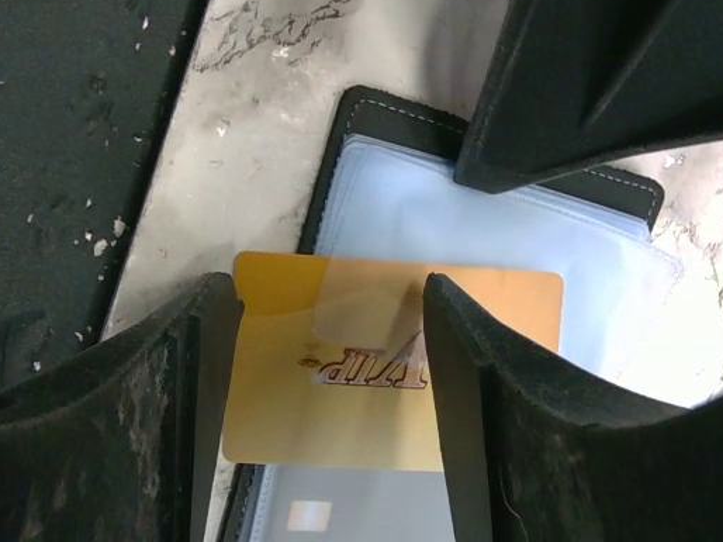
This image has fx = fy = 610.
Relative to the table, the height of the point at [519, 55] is 0.045 meters.
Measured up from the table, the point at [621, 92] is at 0.052 meters.
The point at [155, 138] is 0.000 meters above the table.
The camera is 0.152 meters above the table.
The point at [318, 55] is 0.000 meters above the table.
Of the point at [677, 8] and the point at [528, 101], the point at [677, 8] is higher.
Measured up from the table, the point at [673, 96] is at 0.057 meters.
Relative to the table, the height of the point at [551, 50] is 0.049 meters.
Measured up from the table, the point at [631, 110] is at 0.051 meters.
